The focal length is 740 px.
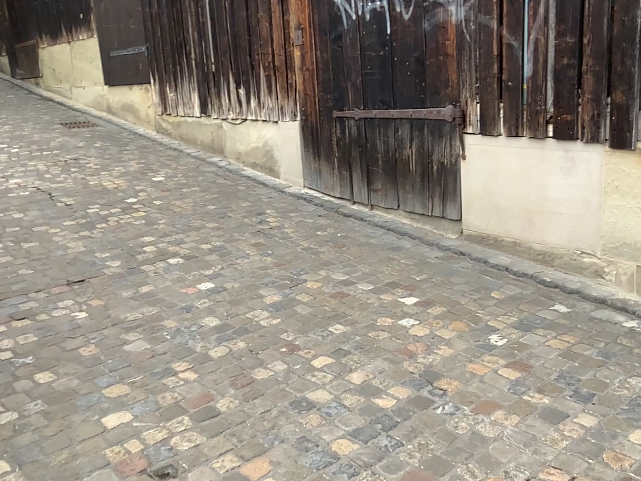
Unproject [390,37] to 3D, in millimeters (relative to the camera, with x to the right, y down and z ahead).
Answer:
(443, -1280, 4668)

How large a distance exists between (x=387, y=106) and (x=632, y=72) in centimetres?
178

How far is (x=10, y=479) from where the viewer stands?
94.2 inches

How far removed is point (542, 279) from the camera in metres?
3.95

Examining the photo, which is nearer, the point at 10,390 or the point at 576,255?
the point at 10,390

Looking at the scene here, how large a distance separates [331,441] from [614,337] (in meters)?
1.47

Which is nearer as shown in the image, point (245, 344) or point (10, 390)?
point (10, 390)

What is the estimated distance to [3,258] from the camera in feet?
14.9

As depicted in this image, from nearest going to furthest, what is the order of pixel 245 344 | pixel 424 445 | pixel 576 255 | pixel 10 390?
pixel 424 445, pixel 10 390, pixel 245 344, pixel 576 255

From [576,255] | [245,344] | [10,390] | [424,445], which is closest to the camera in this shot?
[424,445]

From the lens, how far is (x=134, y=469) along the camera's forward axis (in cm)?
243

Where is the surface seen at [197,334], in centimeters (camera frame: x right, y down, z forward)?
(-58, 44, 344)

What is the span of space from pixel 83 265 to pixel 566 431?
2.98 metres

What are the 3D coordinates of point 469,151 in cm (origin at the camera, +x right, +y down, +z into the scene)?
(87, -52, 429)

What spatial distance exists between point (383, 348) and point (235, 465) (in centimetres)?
101

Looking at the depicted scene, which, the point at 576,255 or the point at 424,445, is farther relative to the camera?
the point at 576,255

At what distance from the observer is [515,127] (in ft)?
13.0

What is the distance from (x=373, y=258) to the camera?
438 centimetres

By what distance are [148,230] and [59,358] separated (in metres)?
1.89

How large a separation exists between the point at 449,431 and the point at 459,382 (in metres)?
0.36

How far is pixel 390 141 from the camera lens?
192 inches

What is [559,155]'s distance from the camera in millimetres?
3773

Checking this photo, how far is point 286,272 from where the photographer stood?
13.8 ft
